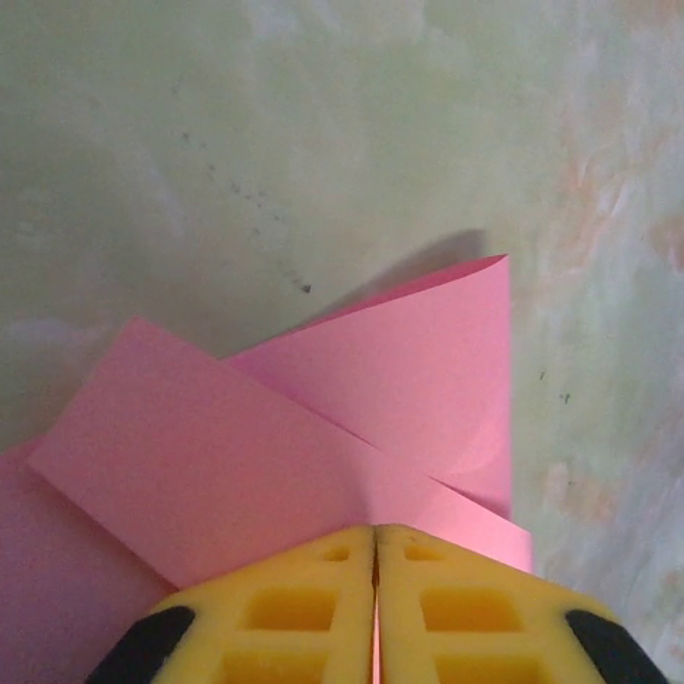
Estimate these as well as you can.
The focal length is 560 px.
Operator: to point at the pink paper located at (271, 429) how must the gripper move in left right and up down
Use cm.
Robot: left: 1.4 centimetres and up: 2.5 centimetres
